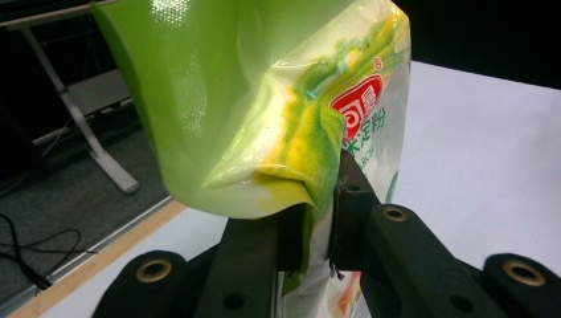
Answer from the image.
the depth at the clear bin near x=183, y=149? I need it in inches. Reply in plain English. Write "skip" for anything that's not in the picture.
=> skip
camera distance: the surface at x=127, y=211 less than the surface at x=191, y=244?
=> Nope
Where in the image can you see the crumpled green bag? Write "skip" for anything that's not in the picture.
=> x=265, y=105
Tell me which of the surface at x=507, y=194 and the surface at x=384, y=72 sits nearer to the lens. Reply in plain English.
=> Looking at the surface at x=507, y=194 and the surface at x=384, y=72, what sits nearer the lens is the surface at x=384, y=72.
